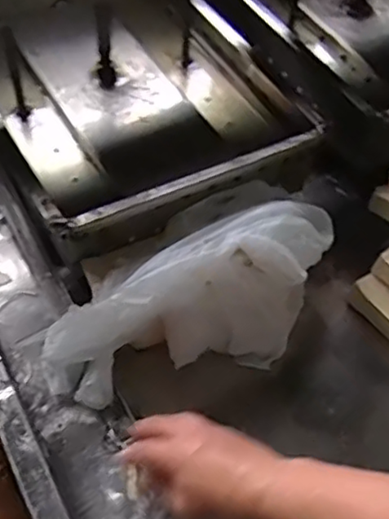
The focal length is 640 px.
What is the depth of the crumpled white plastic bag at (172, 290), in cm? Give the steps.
Edges: (87, 408), (322, 208)
Actual span ≈ 33.6 cm
Span in pixels = √((322 − 87)² + (408 − 208)²) = 309 px
Depth = focal length × actual span ÷ span in pixels = 640 × 33.6 ÷ 309 = 69.6 cm
